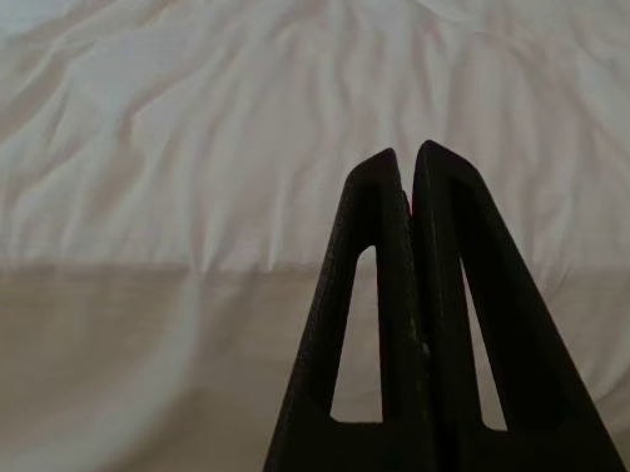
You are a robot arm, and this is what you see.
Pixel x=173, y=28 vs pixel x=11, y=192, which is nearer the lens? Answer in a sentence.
The nearer one is pixel x=11, y=192.
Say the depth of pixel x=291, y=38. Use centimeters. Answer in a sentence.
Its depth is about 49.3 centimeters.
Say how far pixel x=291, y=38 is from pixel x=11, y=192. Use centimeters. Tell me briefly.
Roughly 18.5 centimeters.
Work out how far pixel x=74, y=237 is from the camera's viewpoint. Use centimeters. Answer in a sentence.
It's roughly 41.1 centimeters from the lens.
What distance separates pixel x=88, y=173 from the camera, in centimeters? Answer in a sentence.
The depth is 42.4 centimeters.
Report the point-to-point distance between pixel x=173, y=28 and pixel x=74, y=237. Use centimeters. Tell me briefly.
Roughly 15.7 centimeters.
